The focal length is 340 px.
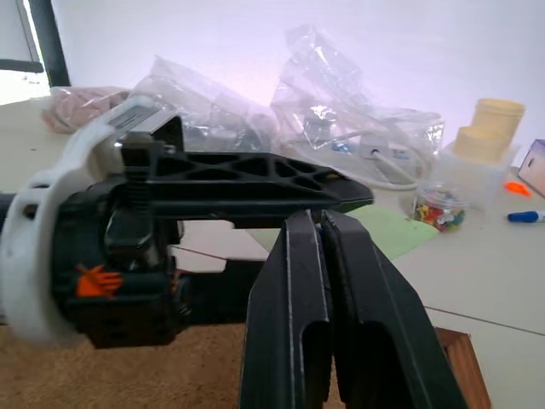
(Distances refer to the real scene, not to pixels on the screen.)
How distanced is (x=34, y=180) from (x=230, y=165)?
6.3 cm

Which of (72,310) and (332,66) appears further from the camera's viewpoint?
(332,66)

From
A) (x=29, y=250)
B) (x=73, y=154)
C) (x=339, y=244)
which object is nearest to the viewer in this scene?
(x=339, y=244)

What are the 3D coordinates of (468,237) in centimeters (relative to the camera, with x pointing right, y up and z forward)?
(21.5, -3.6, 35.9)

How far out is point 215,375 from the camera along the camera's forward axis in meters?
0.20

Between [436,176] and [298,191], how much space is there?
1.203 feet

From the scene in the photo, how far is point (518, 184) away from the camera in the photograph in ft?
1.58

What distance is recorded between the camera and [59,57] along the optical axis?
840 millimetres

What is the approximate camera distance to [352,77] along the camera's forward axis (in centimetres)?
46.3

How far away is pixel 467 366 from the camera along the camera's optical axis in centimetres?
20.5

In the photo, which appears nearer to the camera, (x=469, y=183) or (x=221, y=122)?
(x=469, y=183)

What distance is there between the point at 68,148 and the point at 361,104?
0.41 m

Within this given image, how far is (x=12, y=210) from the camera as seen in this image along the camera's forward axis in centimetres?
9.6

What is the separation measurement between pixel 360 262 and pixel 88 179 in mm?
105

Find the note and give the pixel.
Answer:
[392, 230]

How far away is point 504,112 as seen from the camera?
421mm

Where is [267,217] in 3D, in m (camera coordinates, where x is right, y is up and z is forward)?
(-0.001, -0.005, 0.113)

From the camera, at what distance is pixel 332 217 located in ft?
0.28
